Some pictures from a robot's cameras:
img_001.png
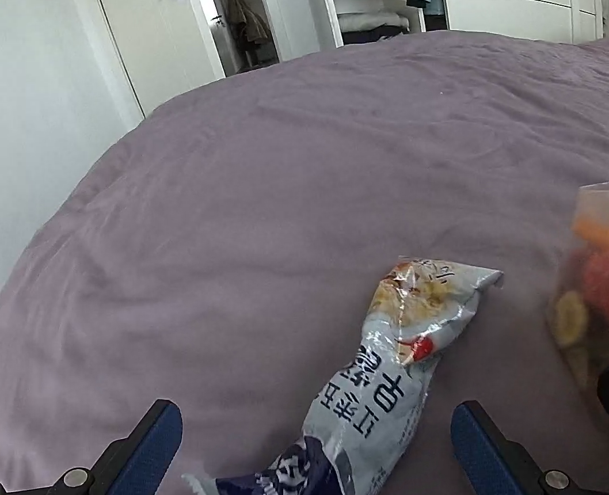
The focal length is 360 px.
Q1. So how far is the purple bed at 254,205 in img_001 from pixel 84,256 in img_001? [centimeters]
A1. approximately 15.3 centimetres

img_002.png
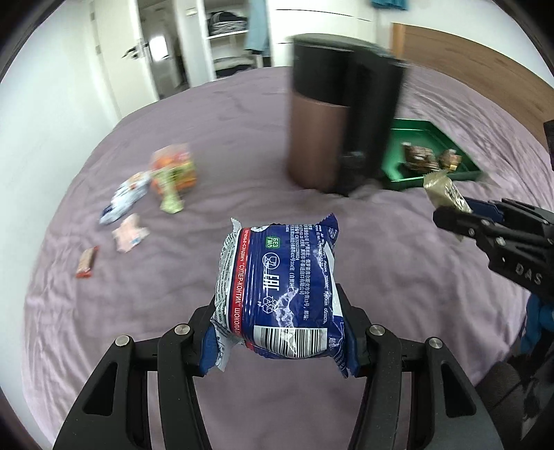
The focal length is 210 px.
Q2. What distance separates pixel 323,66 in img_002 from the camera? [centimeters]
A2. approximately 16.0 centimetres

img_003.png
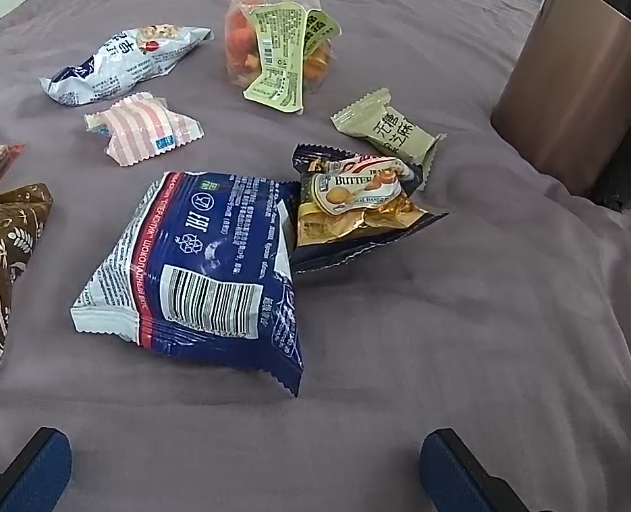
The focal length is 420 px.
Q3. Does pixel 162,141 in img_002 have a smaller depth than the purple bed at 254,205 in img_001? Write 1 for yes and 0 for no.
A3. 0

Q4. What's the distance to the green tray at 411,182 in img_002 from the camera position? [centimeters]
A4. approximately 28.6 centimetres

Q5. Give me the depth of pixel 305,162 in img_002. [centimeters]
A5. approximately 27.7 centimetres

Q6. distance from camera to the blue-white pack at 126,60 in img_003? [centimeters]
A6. approximately 25.3 centimetres

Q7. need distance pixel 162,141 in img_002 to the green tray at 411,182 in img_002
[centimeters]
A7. approximately 56.5 centimetres

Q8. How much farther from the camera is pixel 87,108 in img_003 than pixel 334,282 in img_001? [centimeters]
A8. 6.1 centimetres

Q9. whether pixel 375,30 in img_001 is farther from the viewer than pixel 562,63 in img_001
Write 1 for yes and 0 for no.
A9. 1

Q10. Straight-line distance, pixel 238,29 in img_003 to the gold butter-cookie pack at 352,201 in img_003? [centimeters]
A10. approximately 16.3 centimetres

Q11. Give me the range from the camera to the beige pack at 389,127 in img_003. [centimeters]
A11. approximately 19.9 centimetres

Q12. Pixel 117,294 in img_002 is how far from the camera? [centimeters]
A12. approximately 21.1 centimetres

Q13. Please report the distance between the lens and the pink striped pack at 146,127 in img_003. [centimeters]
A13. approximately 18.3 centimetres

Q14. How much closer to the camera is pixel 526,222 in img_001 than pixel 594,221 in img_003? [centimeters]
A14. 4.3 centimetres

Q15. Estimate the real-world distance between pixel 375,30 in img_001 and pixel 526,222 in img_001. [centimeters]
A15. approximately 142.2 centimetres

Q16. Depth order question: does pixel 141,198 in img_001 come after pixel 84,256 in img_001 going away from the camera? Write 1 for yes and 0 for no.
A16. 1

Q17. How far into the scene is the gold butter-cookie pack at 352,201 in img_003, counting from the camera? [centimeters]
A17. approximately 13.3 centimetres

